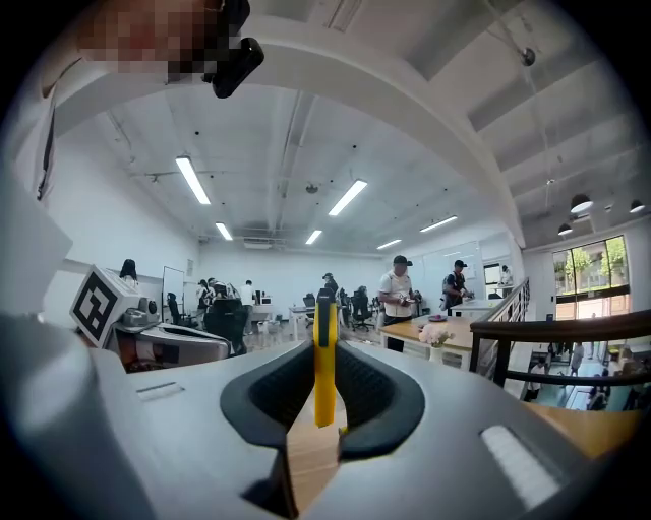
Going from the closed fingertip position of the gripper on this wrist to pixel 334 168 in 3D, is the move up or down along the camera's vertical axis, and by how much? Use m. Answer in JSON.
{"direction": "up", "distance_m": 2.096}

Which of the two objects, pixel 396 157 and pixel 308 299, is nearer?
pixel 396 157

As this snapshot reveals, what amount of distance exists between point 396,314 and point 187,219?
595.2cm

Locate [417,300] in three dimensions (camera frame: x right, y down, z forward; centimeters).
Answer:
(121.8, 45.3, 182.6)

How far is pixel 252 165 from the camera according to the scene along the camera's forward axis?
2486 millimetres

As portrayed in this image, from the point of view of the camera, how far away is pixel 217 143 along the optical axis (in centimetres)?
182.2

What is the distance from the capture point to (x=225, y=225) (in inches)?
140.11

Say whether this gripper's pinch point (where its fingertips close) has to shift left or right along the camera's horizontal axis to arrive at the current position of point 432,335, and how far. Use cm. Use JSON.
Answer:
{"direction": "right", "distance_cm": 45.9}

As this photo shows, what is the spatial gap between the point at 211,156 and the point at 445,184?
17.443 ft

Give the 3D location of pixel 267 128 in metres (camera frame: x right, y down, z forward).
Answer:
(-0.875, -2.078, 1.782)

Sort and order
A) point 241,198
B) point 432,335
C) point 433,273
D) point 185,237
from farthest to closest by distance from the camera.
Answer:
1. point 433,273
2. point 185,237
3. point 241,198
4. point 432,335

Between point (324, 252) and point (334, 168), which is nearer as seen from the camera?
point (334, 168)

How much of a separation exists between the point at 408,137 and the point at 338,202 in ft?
5.880

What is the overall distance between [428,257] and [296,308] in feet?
15.893

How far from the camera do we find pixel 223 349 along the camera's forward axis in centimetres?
15.2

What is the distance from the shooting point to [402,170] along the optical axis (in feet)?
9.486

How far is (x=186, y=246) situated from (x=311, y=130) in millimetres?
5101

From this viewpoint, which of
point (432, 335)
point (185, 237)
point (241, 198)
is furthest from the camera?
point (185, 237)

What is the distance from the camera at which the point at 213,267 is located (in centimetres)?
503.4

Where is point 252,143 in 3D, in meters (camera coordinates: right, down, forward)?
(-1.196, -2.028, 2.015)

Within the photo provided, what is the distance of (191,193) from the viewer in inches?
109.69

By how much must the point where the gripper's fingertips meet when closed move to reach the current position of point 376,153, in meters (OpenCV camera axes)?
(1.006, -2.218, 2.395)

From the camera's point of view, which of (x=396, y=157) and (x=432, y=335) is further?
(x=396, y=157)

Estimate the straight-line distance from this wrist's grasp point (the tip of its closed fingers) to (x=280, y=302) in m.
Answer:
5.753

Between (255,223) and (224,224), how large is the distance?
1518mm

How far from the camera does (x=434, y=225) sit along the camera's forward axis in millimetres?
3876

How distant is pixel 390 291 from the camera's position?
2.012 m
